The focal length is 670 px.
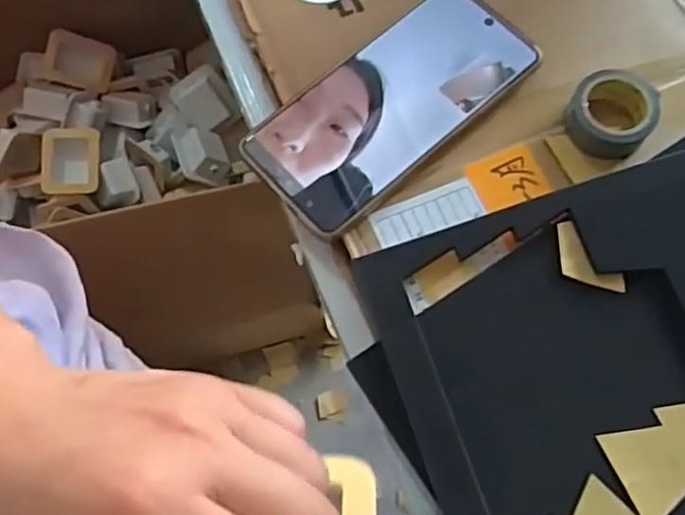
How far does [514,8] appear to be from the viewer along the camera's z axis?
0.40 metres

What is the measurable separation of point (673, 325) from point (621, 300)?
2.7cm

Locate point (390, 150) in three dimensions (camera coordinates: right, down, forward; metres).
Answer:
(0.026, -0.057, 0.357)

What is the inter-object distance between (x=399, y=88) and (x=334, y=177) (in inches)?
2.65

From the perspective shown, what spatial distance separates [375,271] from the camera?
336 mm

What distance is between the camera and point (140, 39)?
83.9 cm

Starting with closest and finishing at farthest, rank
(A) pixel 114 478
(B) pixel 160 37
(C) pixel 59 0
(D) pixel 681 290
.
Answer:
(A) pixel 114 478 < (D) pixel 681 290 < (C) pixel 59 0 < (B) pixel 160 37

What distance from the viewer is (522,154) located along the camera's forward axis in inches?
14.54

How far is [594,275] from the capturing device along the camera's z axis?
1.097 feet

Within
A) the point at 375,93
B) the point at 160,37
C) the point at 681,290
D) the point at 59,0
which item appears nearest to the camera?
the point at 681,290

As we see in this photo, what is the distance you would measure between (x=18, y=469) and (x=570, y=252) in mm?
262

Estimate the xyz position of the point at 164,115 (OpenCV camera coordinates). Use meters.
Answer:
(-0.224, -0.179, 0.835)

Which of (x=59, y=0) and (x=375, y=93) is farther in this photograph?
(x=59, y=0)

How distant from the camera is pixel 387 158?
35.6cm

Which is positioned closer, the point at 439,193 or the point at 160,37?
the point at 439,193

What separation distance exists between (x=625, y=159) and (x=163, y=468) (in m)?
0.30

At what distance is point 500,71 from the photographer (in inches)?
14.63

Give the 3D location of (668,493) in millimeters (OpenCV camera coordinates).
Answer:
(147, 106, 300)

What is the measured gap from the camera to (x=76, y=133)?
0.78 m

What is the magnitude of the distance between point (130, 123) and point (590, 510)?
0.72 metres

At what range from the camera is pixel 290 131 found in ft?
1.19

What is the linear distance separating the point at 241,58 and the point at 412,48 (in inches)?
4.08

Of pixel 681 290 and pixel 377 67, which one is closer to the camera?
pixel 681 290
